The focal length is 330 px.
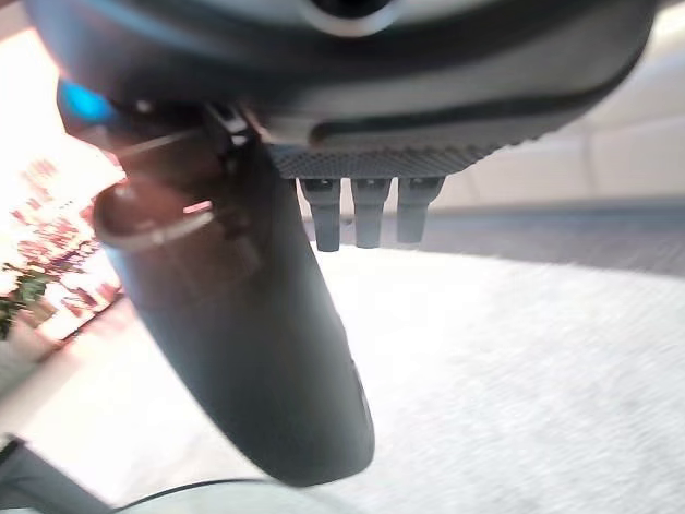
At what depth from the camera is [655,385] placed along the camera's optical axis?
43.4 centimetres

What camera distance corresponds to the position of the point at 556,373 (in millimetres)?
528

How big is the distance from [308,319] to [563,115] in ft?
0.192

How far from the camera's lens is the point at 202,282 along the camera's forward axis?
5.9 centimetres

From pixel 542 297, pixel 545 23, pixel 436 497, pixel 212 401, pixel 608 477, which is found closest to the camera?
pixel 545 23

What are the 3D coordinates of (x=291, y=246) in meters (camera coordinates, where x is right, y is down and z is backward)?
(-0.010, -0.002, -0.066)

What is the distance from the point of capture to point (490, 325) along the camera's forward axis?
2.262 ft

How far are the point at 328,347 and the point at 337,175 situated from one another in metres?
0.043

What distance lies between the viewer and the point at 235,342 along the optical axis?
2.54 inches

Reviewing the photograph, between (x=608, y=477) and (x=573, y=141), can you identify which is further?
(x=573, y=141)

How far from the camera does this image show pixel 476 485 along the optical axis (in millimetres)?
459

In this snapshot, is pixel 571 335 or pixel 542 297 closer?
pixel 571 335

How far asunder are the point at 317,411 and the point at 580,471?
50.0 centimetres

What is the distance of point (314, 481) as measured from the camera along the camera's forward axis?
0.085m

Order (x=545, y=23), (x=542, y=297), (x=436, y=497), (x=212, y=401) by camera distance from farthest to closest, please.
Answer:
(x=542, y=297), (x=436, y=497), (x=212, y=401), (x=545, y=23)

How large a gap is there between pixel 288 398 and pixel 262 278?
0.031m

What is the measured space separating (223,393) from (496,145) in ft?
0.246

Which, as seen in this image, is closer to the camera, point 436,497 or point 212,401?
point 212,401

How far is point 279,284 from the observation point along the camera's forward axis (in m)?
0.064

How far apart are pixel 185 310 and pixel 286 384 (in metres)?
0.028

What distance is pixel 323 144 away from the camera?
62 millimetres

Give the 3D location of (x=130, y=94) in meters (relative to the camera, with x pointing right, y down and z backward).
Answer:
(-0.032, -0.024, -0.050)

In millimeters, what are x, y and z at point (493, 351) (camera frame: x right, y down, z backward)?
(289, 182, -630)
